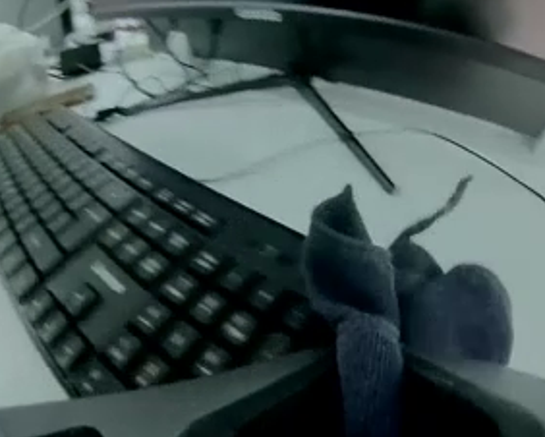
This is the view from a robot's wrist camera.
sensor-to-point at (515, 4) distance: 11.9 centimetres.
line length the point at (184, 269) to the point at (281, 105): 22.6 centimetres.
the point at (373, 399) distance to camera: 7.9 centimetres.
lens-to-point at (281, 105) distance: 31.6 centimetres.
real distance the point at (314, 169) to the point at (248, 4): 16.3 centimetres.
